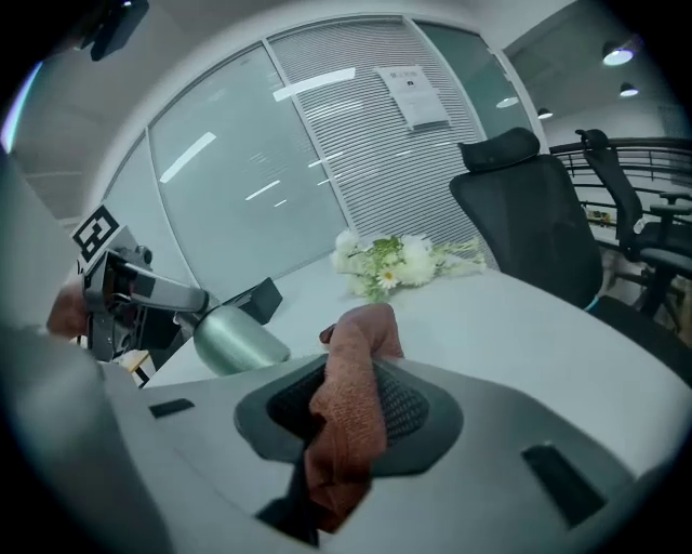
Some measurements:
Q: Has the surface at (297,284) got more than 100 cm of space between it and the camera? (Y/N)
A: N
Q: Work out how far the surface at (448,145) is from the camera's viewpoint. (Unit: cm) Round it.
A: 77
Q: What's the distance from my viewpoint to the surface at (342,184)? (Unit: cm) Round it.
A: 81
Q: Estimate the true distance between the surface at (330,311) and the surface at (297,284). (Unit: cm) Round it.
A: 34
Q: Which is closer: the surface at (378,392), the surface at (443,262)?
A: surface at (378,392)
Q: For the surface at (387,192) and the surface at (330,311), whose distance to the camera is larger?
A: surface at (387,192)
